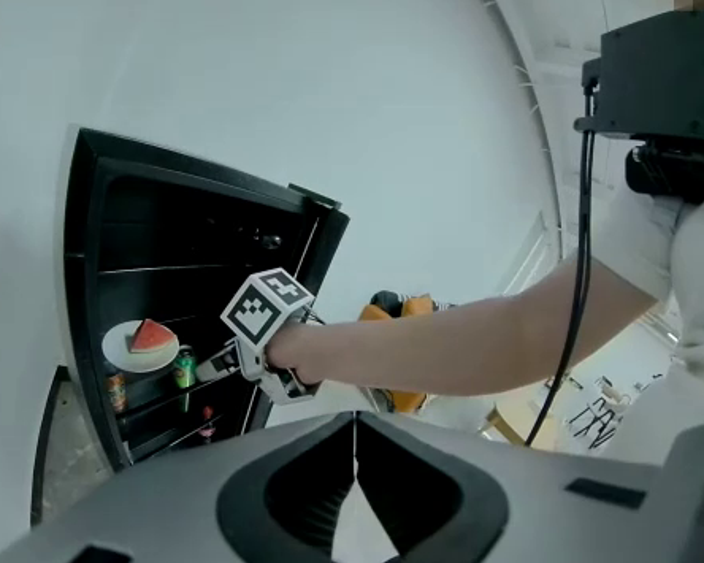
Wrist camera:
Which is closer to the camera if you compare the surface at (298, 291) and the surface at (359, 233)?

The surface at (298, 291)

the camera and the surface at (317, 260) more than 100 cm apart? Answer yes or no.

No

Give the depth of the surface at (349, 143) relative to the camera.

101.9 cm

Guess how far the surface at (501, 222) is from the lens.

220.3 cm

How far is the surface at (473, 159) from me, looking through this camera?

149.6 cm

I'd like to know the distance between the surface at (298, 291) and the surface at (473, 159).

175.0 cm

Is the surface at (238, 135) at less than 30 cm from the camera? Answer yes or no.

No

